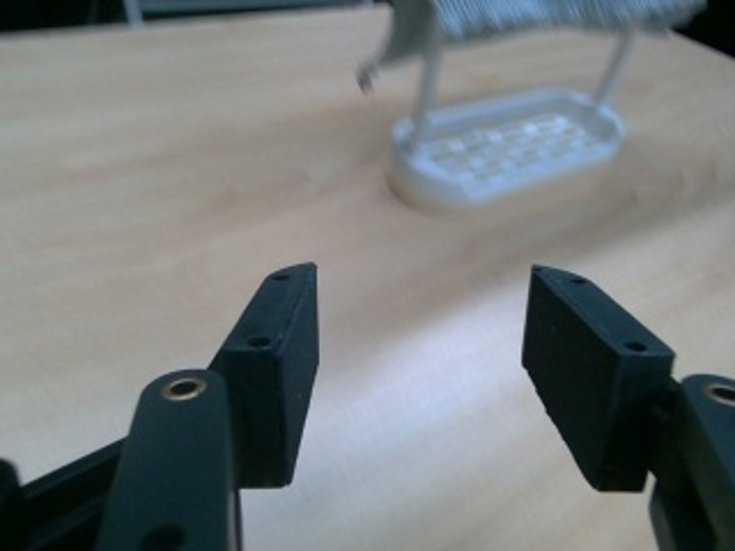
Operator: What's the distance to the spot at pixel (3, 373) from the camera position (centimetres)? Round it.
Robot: 18 centimetres
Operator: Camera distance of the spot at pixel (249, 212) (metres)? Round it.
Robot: 0.26 metres
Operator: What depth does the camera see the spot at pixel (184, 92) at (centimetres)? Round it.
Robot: 34 centimetres
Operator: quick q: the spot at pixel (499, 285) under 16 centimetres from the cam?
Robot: no
